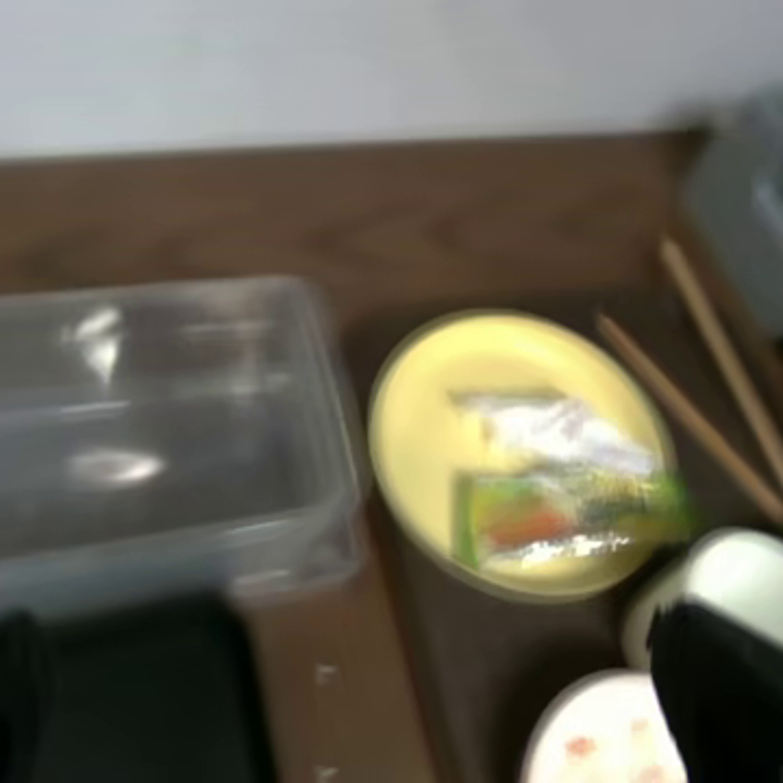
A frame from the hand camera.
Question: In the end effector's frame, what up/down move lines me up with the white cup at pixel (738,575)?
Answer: 6.4 inches down

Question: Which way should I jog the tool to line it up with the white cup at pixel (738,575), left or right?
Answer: right

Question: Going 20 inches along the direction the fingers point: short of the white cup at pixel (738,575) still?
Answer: no

